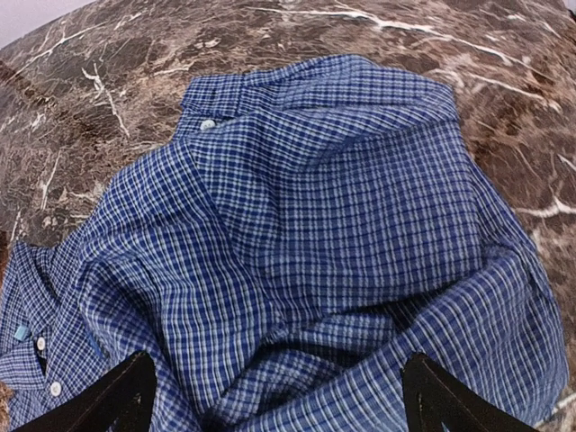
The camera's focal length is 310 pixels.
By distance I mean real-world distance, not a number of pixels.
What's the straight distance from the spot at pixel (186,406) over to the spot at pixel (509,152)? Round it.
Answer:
~29 cm.
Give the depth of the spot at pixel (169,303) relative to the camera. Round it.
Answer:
~17 cm.
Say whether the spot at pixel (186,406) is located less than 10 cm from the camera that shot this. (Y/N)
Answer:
N.
